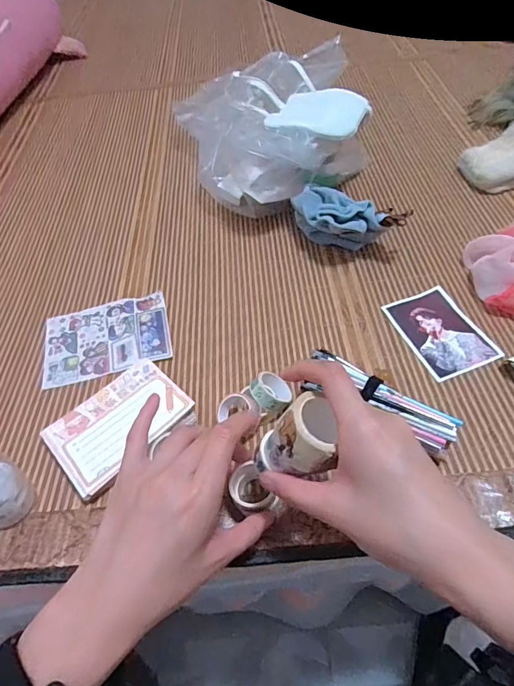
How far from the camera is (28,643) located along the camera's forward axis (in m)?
0.224

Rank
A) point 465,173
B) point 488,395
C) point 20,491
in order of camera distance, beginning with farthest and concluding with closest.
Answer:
point 465,173 → point 488,395 → point 20,491

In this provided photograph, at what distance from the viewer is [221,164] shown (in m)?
0.578

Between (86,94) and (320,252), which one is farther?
(86,94)

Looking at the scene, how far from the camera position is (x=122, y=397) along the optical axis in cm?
40.8

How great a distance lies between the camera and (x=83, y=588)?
0.778 ft

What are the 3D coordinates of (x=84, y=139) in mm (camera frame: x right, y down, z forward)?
(-315, -371, 773)

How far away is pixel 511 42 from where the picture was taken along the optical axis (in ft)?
2.776

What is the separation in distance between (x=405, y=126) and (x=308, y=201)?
0.329 metres

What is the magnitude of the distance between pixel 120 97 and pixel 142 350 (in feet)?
2.140

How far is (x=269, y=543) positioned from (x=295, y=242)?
36.8 centimetres

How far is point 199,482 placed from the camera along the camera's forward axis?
0.260m

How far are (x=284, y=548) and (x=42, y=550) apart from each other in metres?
0.191

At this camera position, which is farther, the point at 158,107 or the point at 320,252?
the point at 158,107

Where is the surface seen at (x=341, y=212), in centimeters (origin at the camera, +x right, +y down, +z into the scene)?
(9.9, -15.3, 49.6)

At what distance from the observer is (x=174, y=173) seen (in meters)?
0.673

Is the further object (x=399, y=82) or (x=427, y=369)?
(x=399, y=82)

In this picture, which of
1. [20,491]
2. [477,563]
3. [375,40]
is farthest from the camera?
[375,40]

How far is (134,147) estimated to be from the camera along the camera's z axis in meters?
0.749

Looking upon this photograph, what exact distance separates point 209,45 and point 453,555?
1106mm

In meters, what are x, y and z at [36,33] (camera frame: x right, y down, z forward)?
(-0.461, -0.648, 0.887)

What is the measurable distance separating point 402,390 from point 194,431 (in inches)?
8.29

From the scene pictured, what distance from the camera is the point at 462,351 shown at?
16.68 inches
